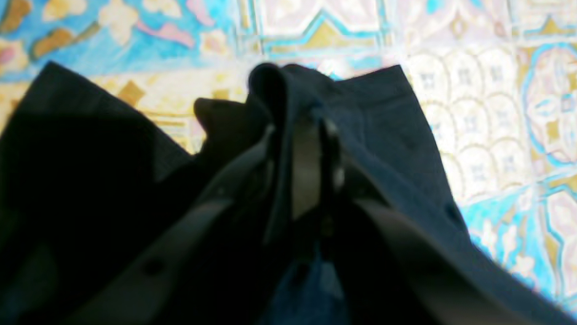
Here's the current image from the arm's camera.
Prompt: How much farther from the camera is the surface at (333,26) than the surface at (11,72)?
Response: about 4.6 centimetres

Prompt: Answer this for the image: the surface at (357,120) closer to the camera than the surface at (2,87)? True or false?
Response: false

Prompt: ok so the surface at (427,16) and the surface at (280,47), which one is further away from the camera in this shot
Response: the surface at (427,16)

